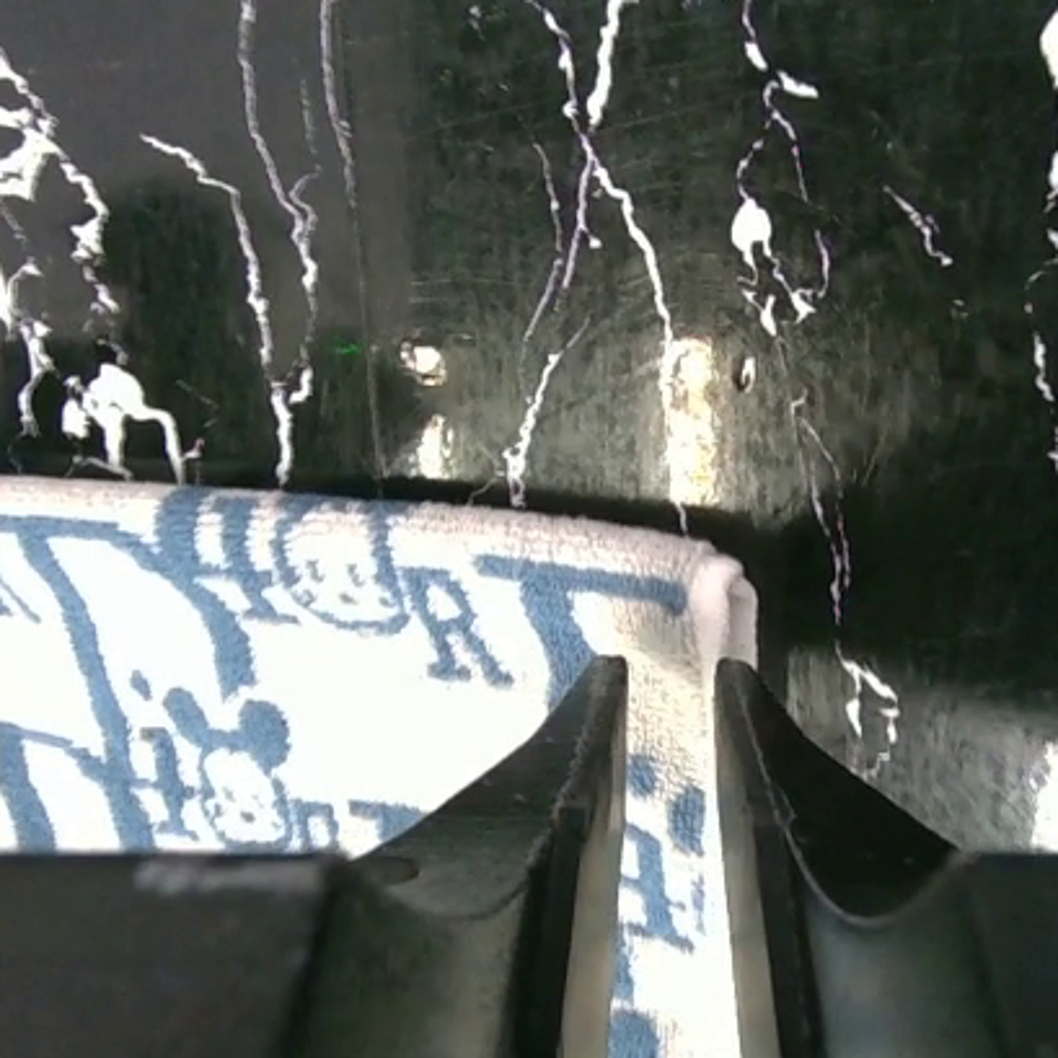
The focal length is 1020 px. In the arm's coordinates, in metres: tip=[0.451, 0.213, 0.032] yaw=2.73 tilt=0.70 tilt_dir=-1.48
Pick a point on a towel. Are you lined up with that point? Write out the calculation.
Towel: pixel (104, 663)
Going straight down, the gripper lands at: (693, 660)
Error right in the image ≈ -0.130 m
Error up in the image ≈ -0.019 m
Image right, in the arm's axes = (cos(yaw), sin(yaw)) = (cos(2.73), sin(2.73)) = (-0.916, 0.400)
Image up, in the arm's axes = (-sin(yaw), cos(yaw)) = (-0.400, -0.916)
Move = error right × image right + error up × image up = -0.130 × (-0.916, 0.400) + (-0.019) × (-0.400, -0.916) = (0.127, -0.035) m
Goal = tip + move = (0.451, 0.213) + (0.127, -0.035) = (0.578, 0.178) m
Distance to move = √(0.127² + (-0.035)²) = 0.132 m
Lined up (within 0.02 m)? 0.132 ≥ 0.02, so no
